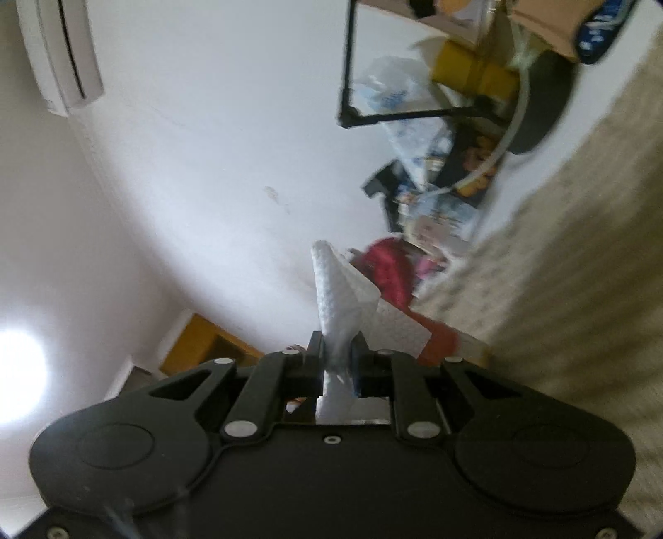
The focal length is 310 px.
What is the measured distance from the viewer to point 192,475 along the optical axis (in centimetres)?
4.1

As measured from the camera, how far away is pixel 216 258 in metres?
1.685

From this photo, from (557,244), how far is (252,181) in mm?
959

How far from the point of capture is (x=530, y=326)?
18.0 cm

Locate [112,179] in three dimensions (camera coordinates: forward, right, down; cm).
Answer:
(147.9, -134.4, -52.9)

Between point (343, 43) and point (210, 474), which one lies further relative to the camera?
point (343, 43)

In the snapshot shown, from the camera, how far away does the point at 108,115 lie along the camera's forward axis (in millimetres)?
989

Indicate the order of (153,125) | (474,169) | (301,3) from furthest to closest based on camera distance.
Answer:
1. (153,125)
2. (301,3)
3. (474,169)

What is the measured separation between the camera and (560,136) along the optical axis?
0.231 meters

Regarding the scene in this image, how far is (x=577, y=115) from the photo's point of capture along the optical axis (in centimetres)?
20.3

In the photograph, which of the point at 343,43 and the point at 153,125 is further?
the point at 153,125

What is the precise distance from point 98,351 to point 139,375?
718 millimetres

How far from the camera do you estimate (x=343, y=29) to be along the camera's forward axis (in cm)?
46.7

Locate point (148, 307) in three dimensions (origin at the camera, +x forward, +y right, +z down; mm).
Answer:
(2762, -1888, 422)

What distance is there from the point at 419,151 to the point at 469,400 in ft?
1.439

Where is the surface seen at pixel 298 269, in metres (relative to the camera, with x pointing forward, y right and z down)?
(1.359, -0.149, 0.014)

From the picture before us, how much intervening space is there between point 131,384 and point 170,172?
280.9 centimetres

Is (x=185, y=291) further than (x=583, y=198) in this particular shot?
Yes

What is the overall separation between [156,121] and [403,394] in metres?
1.218

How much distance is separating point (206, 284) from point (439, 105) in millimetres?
2157

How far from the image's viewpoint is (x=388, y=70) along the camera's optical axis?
36.1cm

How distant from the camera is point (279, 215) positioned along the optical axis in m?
1.085

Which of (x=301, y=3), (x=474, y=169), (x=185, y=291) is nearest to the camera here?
(x=474, y=169)
